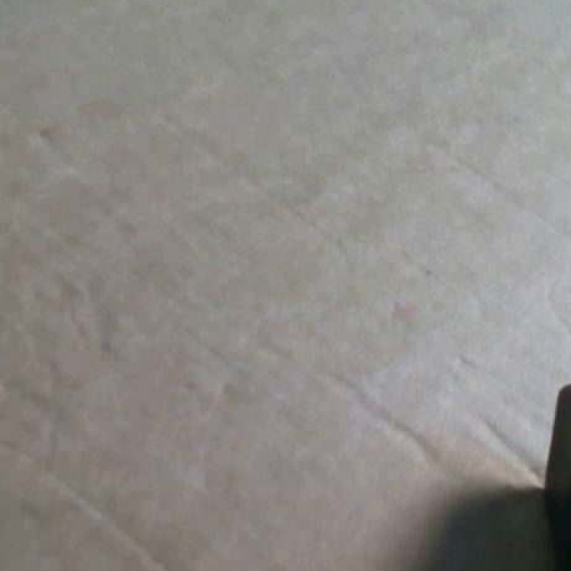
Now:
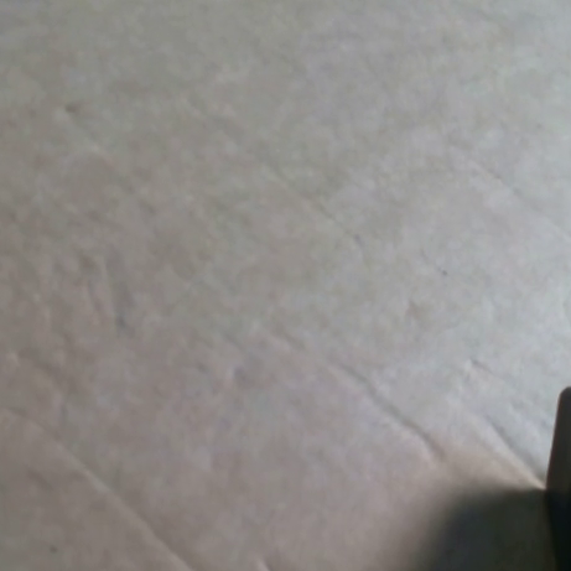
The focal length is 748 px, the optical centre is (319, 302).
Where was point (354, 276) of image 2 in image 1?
[338, 282]
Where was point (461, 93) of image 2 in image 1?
[436, 90]
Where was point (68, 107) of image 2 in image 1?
[42, 131]
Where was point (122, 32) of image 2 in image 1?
[92, 53]
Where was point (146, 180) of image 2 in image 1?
[125, 200]
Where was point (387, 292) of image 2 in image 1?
[371, 296]
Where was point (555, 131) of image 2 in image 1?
[532, 122]
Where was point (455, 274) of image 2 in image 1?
[439, 273]
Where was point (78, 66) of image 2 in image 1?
[50, 89]
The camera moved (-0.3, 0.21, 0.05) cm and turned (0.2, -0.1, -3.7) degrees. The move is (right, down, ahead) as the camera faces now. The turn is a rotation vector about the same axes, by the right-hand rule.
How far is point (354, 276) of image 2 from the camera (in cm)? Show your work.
Same point in image 1: (338, 282)
Lens distortion: small
Without the rotation = (338, 282) rotated by (-0.2, 0.1, 3.7) degrees = (340, 286)
Parallax in x = 340 - 354 = -14 px
Pixels from centre = 340 - 319 = 21 px
Depth = (focal length × move right - pixels from centre × move ahead) / parallax = (748 × (-0.3) - 21 × 0.05) / (-14) = (-224.4 - 1.05) / (-14) = -225.45 / (-14) = 16.1 cm
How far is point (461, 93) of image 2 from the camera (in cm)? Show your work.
Same point in image 1: (436, 90)
Lens distortion: small
Without the rotation = (436, 90) rotated by (-0.2, 0.1, 3.7) degrees = (451, 101)
Parallax in x = 451 - 461 = -10 px
Pixels from centre = 451 - 319 = 132 px
Depth = (focal length × move right - pixels from centre × move ahead) / parallax = (748 × (-0.3) - 132 × 0.05) / (-10) = (-224.4 - 6.6) / (-10) = -231 / (-10) = 23.1 cm
